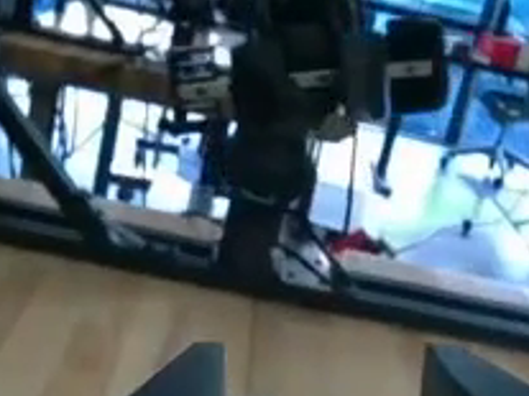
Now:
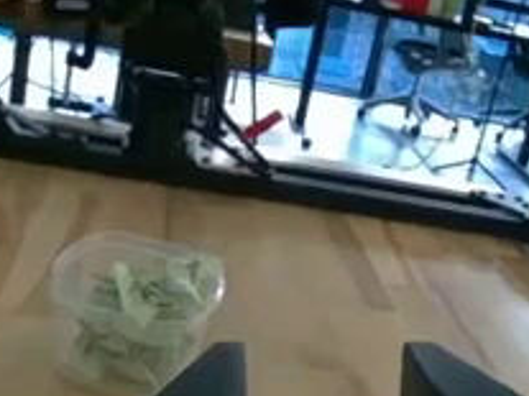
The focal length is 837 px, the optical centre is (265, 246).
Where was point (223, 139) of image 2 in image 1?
[307, 251]
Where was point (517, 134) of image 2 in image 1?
out of view
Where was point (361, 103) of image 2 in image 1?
[445, 151]
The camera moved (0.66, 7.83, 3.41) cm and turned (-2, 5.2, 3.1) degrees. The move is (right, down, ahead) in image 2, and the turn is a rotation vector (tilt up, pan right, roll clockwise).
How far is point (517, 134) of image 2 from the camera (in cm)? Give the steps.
In image 1: out of view, so can't triangulate
Estimated depth ≈ 456.8 cm
